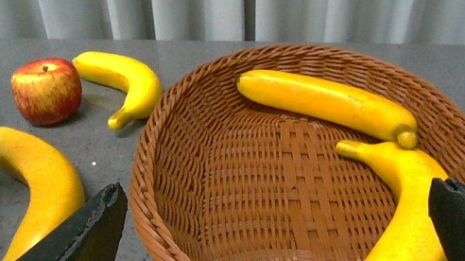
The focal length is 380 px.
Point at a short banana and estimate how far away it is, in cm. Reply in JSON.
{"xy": [345, 105], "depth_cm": 36.6}
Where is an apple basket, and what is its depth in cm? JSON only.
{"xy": [259, 223], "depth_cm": 28.4}
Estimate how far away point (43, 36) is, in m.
0.70
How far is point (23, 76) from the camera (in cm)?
39.3
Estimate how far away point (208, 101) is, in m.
0.39
